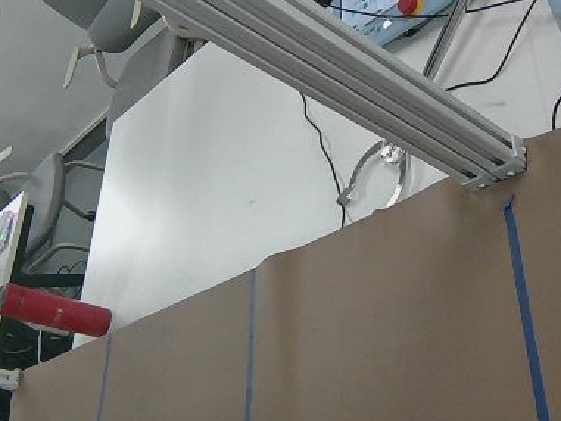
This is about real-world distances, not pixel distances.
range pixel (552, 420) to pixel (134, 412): 70 cm
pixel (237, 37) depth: 49 cm
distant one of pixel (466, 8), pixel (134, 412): pixel (134, 412)
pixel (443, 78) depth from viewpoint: 92 cm
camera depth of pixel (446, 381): 64 cm
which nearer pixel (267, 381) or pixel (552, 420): pixel (552, 420)
